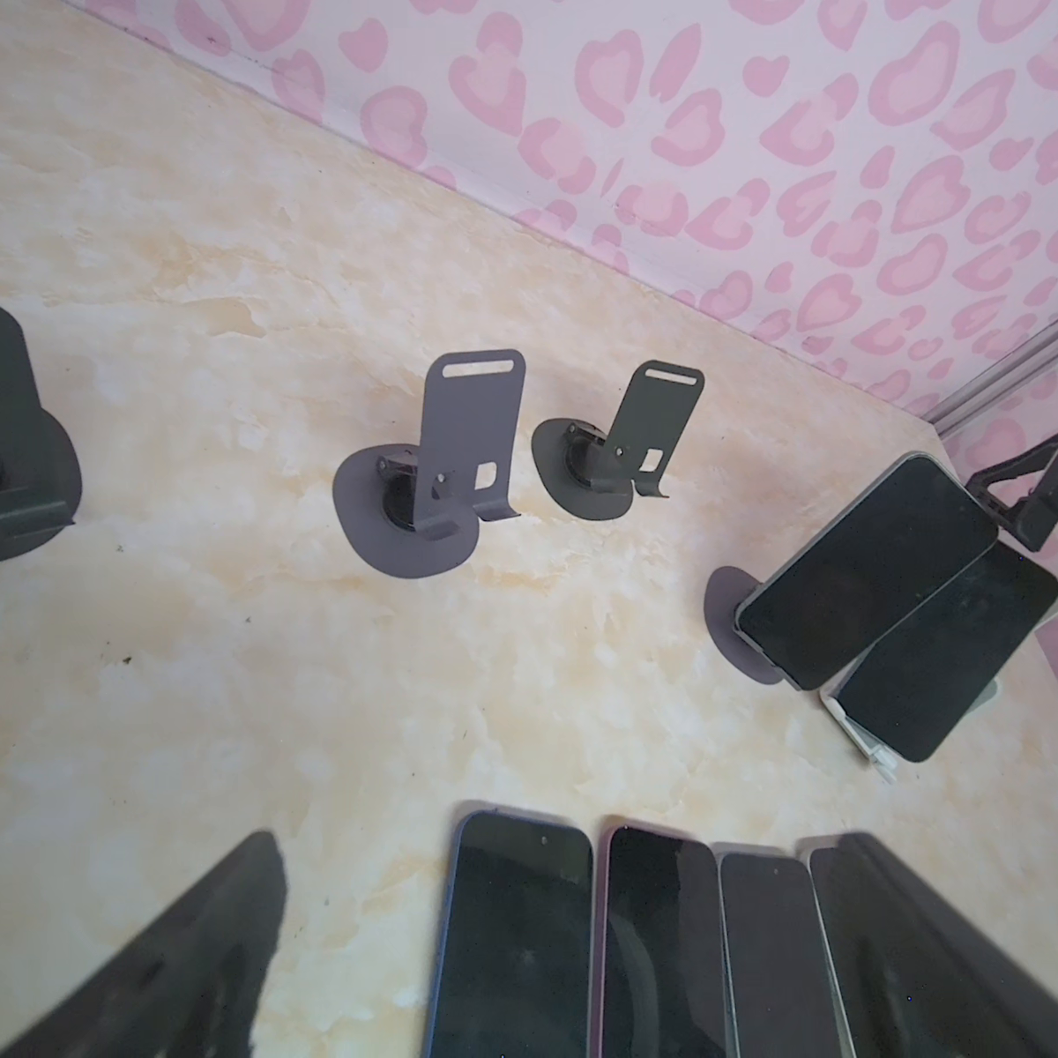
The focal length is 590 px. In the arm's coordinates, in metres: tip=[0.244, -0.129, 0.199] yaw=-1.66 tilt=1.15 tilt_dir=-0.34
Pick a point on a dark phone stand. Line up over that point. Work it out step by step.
Dark phone stand: at (403, 548)
Where the gripper would land: (305, 936)
Error right in the image ≈ 0.013 m
Error up in the image ≈ 0.171 m
Image right, in the arm's axes = (cos(yaw), sin(yaw)) = (cos(-1.66), sin(-1.66)) = (-0.089, -0.996)
Image up, in the arm's axes = (-sin(yaw), cos(yaw)) = (0.996, -0.089)
Move = error right × image right + error up × image up = 0.013 × (-0.089, -0.996) + 0.171 × (0.996, -0.089) = (0.169, -0.028) m
Goal = tip + move = (0.244, -0.129) + (0.169, -0.028) = (0.413, -0.157) m
Length of the move = √(0.169² + (-0.028)²) = 0.171 m
Already lined up (within 0.02 m)? 0.171 ≥ 0.02, so no
